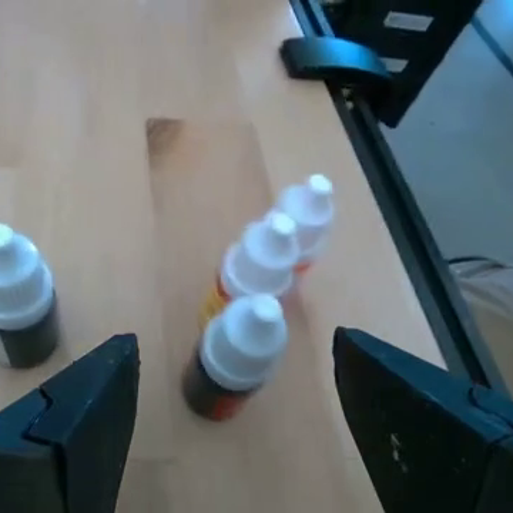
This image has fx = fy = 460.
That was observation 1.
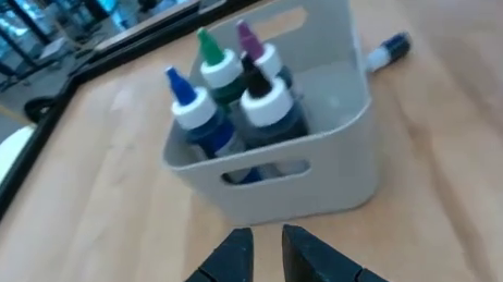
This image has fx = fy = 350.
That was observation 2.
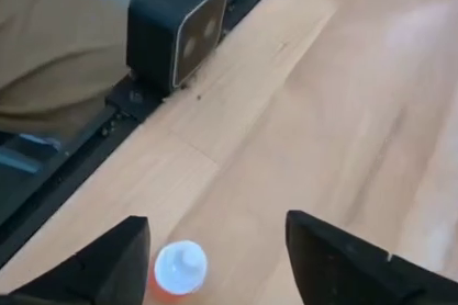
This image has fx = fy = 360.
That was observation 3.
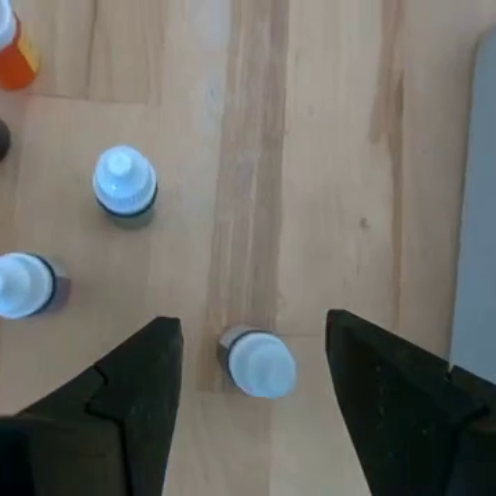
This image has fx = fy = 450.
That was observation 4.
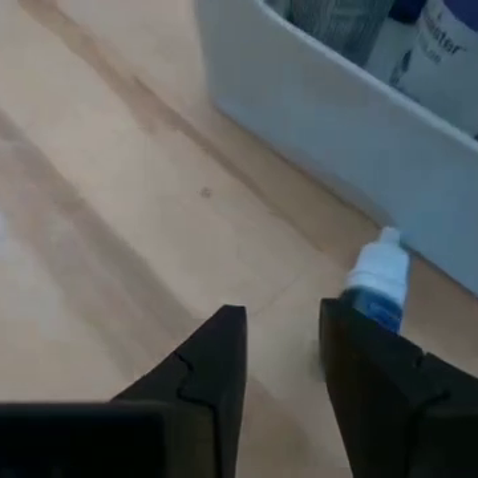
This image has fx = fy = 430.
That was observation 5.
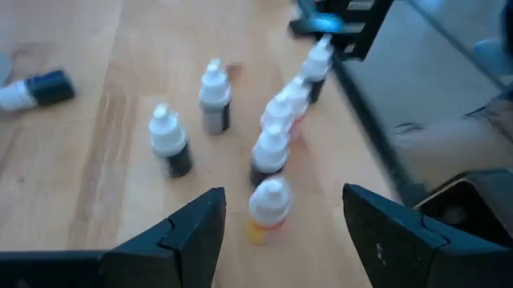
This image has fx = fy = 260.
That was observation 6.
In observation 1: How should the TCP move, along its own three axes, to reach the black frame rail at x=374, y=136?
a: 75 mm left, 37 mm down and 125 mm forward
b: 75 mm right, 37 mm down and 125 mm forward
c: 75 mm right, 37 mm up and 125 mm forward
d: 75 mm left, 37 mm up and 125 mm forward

c

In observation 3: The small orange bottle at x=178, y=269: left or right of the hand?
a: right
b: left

b

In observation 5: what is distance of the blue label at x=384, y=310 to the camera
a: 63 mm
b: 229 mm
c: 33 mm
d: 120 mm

d

